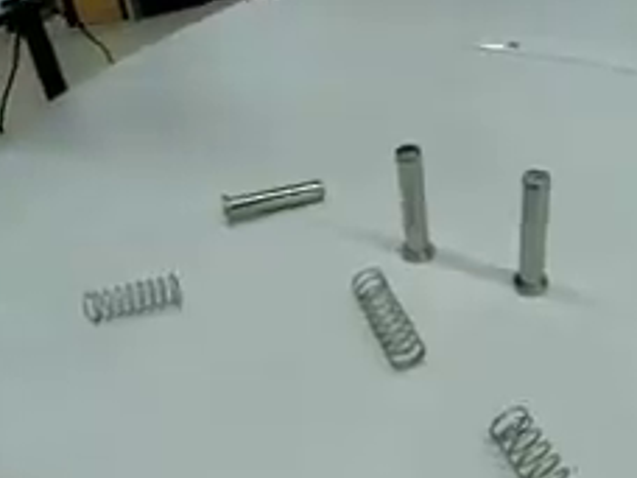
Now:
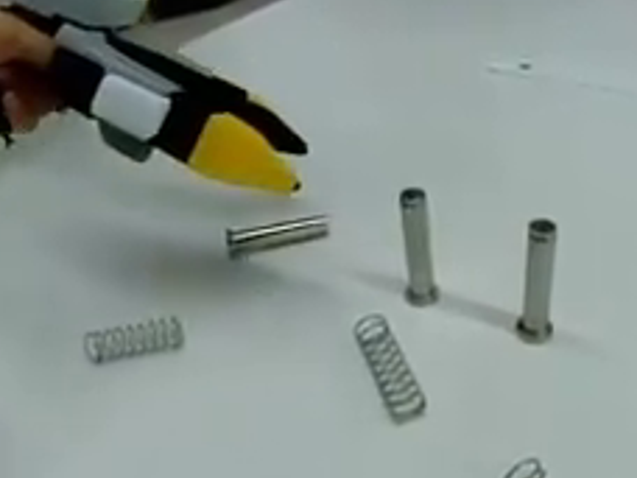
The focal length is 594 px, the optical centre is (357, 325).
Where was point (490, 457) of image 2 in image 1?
[489, 401]
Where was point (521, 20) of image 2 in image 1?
[509, 4]
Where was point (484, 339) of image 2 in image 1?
[481, 293]
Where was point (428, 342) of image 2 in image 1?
[425, 296]
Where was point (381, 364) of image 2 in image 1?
[378, 317]
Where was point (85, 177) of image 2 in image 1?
[82, 155]
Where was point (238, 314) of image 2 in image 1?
[236, 274]
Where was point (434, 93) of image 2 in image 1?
[425, 70]
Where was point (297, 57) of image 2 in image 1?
[289, 42]
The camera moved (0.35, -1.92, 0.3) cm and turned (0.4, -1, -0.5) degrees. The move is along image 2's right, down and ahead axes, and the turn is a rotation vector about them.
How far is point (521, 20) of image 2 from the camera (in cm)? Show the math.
Match in image 1: (509, 4)
Lens distortion: too large to triangulate
Depth ≈ 63.0 cm
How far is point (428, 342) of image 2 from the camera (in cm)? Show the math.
Match in image 1: (425, 296)
Lens distortion: small
Corrected for the turn = (425, 296) rotated by (-0.4, 1, 0.5) degrees = (436, 301)
Shift in y = 301 − 342 = -41 px
Pixels from centre = 301 − 325 = -24 px
Depth = (focal length × move down − pixels from centre × move ahead) / shift = (594 × (-1.92) − (-24) × 0.3) / (-41) = (-1140.48 − (-7.2)) / (-41) = -1133.28 / (-41) = 27.6 cm
